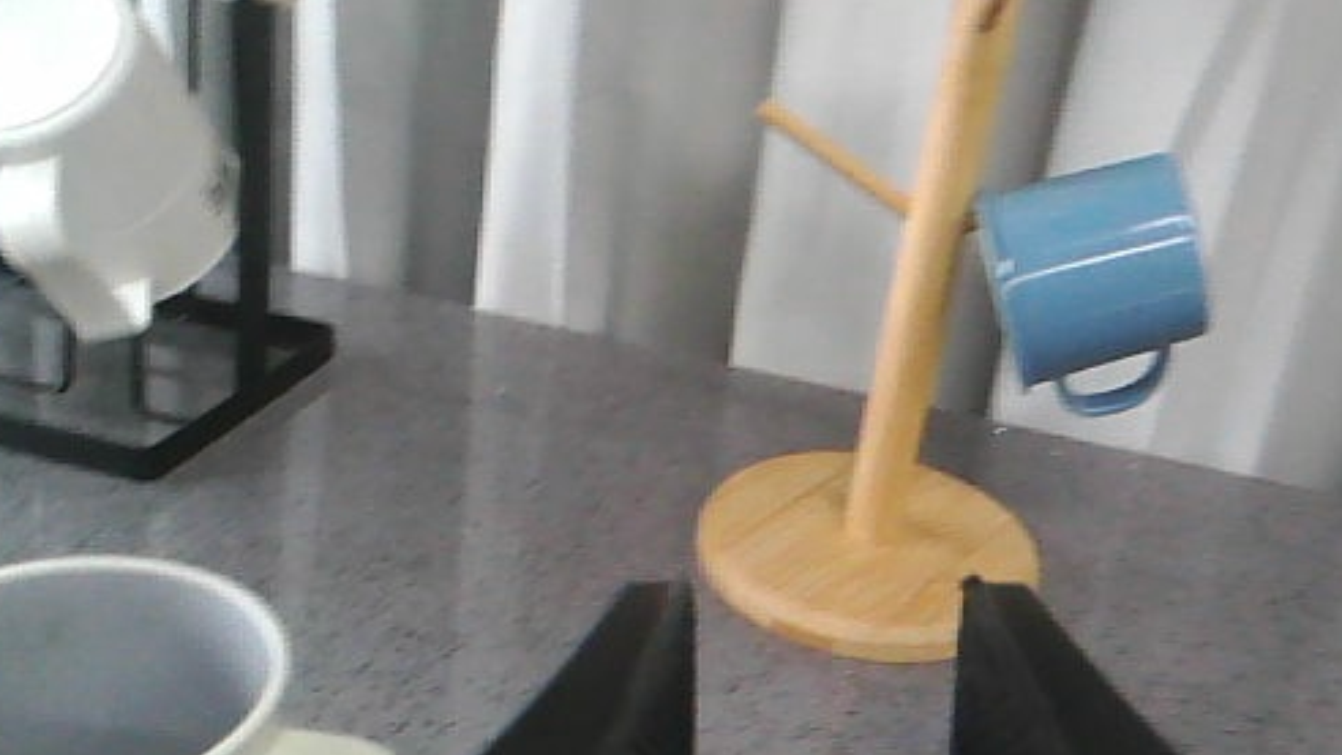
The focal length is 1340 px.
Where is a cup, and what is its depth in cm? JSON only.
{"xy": [1089, 252], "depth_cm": 43.7}
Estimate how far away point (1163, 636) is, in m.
0.501
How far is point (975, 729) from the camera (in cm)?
10.4
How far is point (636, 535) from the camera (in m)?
0.508
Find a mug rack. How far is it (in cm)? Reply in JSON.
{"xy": [126, 407], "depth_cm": 51.6}
